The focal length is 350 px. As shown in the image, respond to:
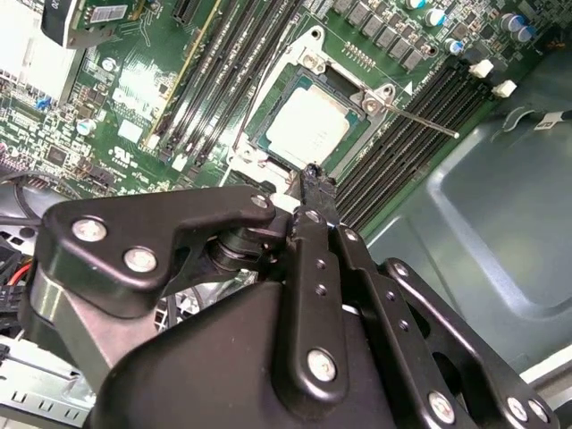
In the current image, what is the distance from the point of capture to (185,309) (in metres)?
0.319

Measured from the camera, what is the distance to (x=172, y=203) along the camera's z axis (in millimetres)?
91

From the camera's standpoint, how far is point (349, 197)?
0.255m

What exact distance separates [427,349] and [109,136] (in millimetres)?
229

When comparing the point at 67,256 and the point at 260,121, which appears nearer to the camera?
the point at 67,256

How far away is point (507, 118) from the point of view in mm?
211

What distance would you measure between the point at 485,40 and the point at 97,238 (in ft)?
0.752

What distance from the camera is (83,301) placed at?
66 millimetres

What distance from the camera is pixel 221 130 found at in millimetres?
230

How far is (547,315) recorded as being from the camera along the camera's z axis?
0.455 feet

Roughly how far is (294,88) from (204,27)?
0.062 m

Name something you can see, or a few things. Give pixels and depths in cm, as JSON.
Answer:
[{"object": "thin locking lever", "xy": [426, 122], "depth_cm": 22.6}, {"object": "cpu", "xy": [307, 124], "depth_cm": 22.2}]

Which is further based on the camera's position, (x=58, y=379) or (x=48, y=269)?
(x=58, y=379)

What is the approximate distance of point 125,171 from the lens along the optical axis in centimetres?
24.8

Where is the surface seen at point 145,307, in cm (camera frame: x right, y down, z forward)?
(-2.7, 1.8, 6.8)

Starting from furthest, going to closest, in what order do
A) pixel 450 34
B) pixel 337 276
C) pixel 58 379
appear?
pixel 58 379 > pixel 450 34 > pixel 337 276

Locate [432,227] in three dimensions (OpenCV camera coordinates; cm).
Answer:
(9.3, 0.9, 22.3)

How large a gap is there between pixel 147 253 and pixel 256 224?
0.043 m
